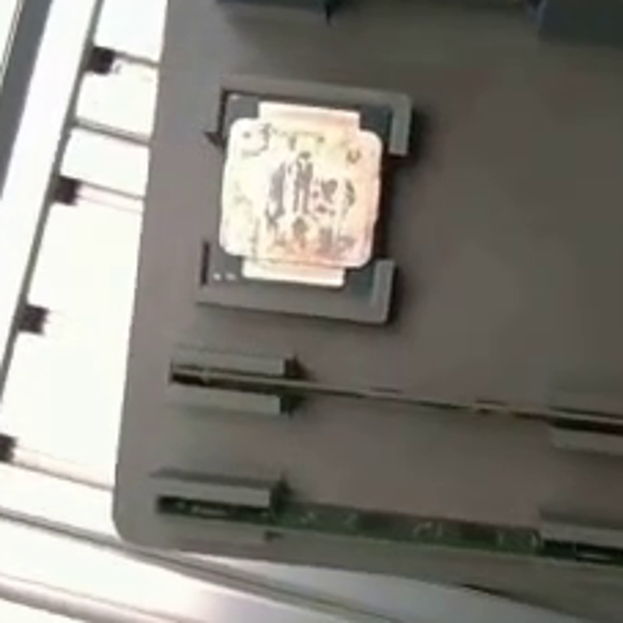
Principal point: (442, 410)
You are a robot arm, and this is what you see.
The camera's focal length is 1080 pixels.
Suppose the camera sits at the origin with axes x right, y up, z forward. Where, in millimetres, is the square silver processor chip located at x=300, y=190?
[-39, 61, 301]
